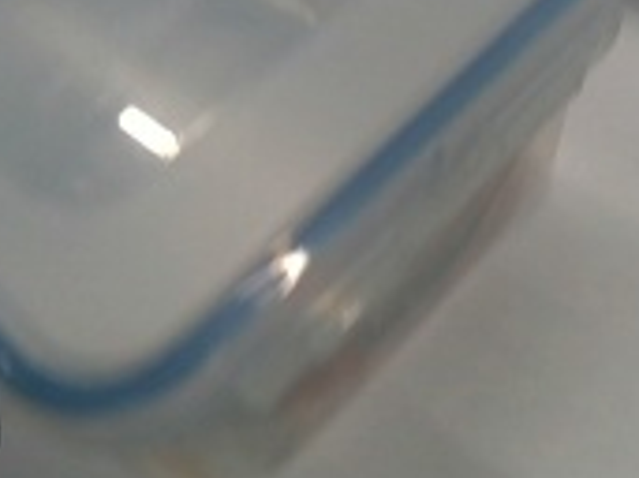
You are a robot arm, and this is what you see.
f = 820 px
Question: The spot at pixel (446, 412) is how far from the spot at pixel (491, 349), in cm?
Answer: Best guess: 1.7 centimeters.

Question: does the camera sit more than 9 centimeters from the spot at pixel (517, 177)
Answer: yes

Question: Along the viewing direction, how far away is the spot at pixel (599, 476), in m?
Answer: I'd estimate 0.150 meters.

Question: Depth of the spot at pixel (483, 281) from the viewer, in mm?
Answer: 176 millimeters, roughly.

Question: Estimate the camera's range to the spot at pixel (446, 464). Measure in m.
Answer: Approximately 0.155 meters.

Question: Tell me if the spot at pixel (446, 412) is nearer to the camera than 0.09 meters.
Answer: no

